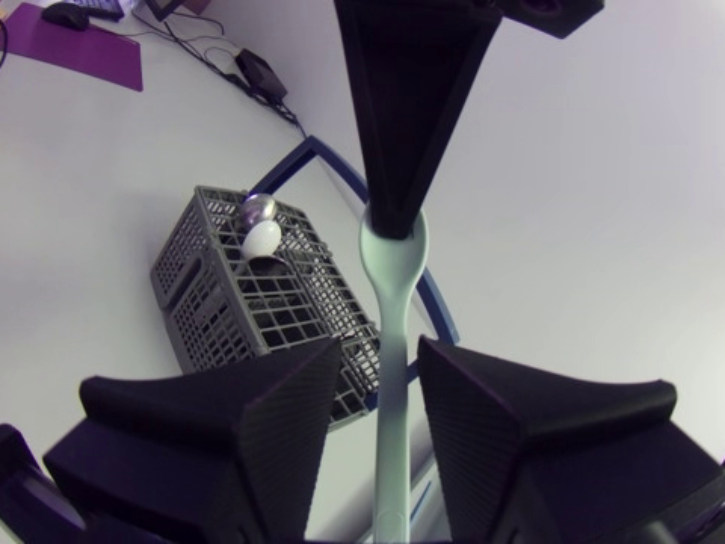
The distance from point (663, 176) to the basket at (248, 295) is 0.809 metres.
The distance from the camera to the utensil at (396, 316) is 0.116 metres.
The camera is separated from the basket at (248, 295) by 0.236 metres.
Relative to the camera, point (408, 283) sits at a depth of 0.121 metres.
